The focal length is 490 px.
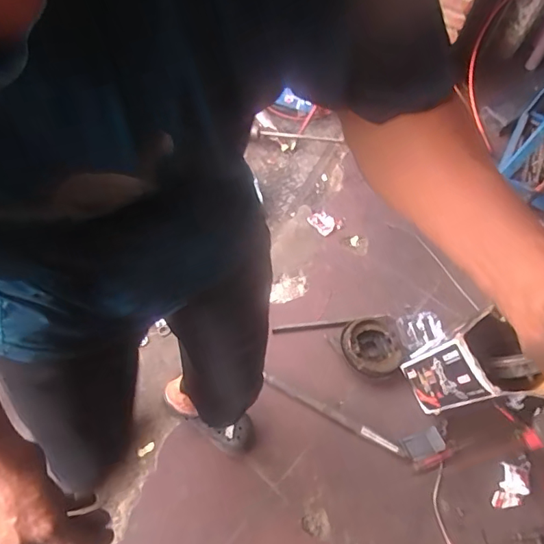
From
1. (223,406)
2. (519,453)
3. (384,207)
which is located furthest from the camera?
(384,207)

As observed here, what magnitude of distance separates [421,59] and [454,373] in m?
0.892

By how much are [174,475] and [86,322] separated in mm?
690

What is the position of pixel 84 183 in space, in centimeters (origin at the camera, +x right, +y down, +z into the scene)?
(-12.7, -6.0, 33.3)

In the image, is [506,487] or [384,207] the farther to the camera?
[384,207]

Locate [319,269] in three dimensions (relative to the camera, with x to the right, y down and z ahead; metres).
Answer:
(0.143, -0.007, 1.473)

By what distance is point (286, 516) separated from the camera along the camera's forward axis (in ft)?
3.694

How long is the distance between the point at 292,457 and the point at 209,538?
25.8cm

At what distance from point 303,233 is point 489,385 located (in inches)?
29.91

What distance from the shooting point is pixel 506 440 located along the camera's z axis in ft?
4.092

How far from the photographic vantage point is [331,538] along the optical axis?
1117mm

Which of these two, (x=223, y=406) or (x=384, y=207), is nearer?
(x=223, y=406)

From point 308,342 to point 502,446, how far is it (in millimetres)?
555

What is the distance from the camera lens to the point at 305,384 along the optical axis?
1270 millimetres

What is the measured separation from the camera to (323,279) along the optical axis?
57.17 inches

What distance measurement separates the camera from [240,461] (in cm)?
117.6

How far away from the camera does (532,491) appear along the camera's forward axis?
1.216m

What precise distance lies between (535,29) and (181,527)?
7.485ft

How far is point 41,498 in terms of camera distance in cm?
40.6

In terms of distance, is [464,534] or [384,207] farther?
[384,207]

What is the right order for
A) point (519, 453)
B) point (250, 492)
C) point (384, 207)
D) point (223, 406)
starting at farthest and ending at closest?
point (384, 207)
point (519, 453)
point (250, 492)
point (223, 406)

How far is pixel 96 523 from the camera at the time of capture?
47.2 cm

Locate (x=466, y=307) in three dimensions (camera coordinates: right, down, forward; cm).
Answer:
(58.7, 10.6, 147.3)
